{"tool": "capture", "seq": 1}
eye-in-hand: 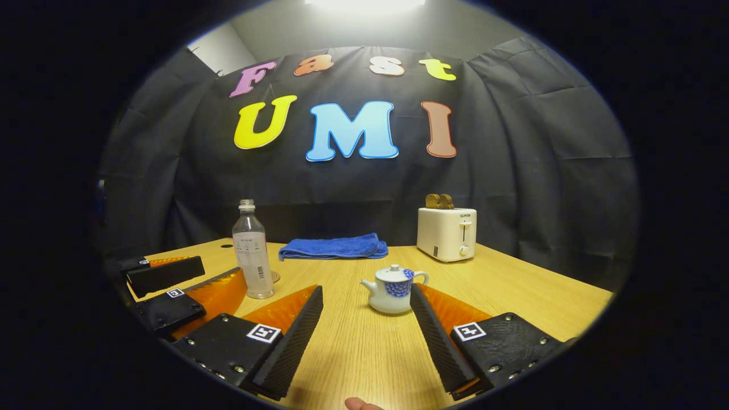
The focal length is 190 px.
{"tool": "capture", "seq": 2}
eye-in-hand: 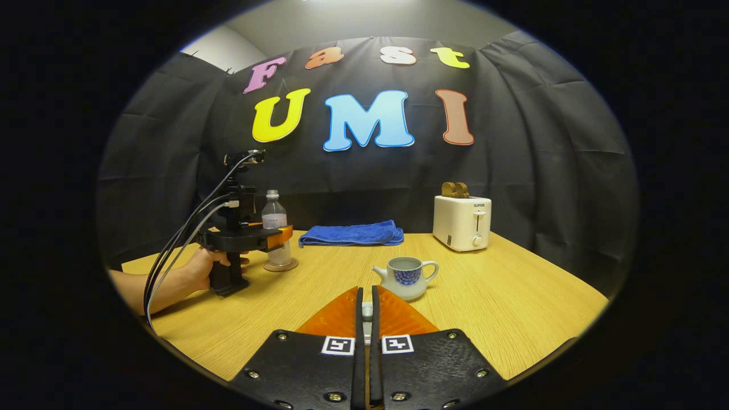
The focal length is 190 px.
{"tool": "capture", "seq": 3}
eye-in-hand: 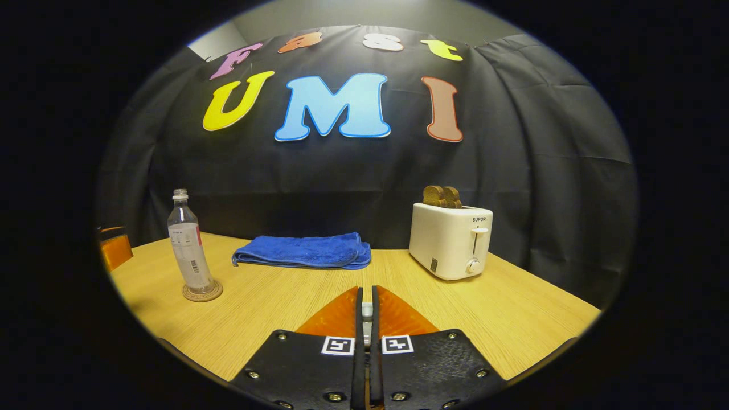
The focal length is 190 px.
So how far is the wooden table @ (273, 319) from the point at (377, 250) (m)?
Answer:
0.383 m
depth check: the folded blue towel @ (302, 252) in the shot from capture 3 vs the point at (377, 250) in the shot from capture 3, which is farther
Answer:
The point at (377, 250) in the shot from capture 3
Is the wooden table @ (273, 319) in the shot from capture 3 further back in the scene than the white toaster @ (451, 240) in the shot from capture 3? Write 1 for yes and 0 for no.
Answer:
0
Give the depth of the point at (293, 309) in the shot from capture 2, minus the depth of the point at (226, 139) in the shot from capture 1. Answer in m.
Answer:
-0.369 m
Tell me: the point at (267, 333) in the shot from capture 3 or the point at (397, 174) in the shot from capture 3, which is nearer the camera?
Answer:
The point at (267, 333) in the shot from capture 3
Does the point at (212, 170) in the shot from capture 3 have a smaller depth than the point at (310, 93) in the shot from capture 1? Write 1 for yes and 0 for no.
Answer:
1
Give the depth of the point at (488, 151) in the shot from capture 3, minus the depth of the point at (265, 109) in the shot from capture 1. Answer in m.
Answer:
-0.108 m
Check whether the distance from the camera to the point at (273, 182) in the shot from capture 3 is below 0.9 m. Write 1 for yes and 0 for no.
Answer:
1
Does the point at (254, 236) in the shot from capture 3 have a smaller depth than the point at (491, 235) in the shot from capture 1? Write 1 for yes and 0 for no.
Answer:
1
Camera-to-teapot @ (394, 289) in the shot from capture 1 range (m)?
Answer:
0.228 m
